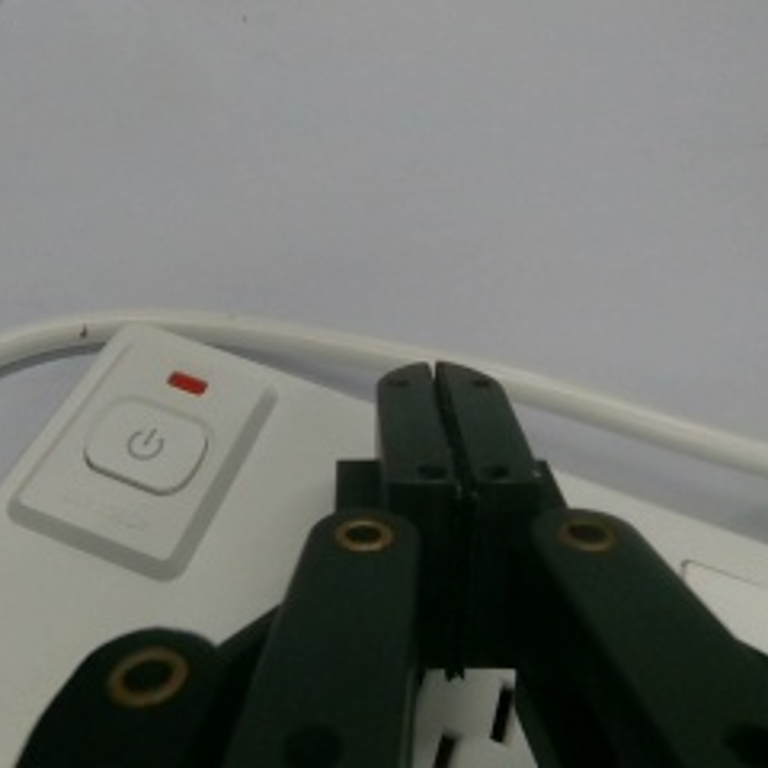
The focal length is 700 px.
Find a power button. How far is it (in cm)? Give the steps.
Location: (148, 443)
Endpoints: (94, 425), (198, 467)
Size in pixels = √((198 − 94)² + (467 − 425)²) = 112 px
Real size ≈ 1.9 cm
Depth = focal length × real size ÷ size in pixels = 700 × 1.9 ÷ 112 = 11.9 cm
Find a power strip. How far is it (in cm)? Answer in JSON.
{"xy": [139, 529], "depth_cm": 10.4}
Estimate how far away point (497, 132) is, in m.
0.221
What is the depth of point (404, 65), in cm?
23.9
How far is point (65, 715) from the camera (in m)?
0.053
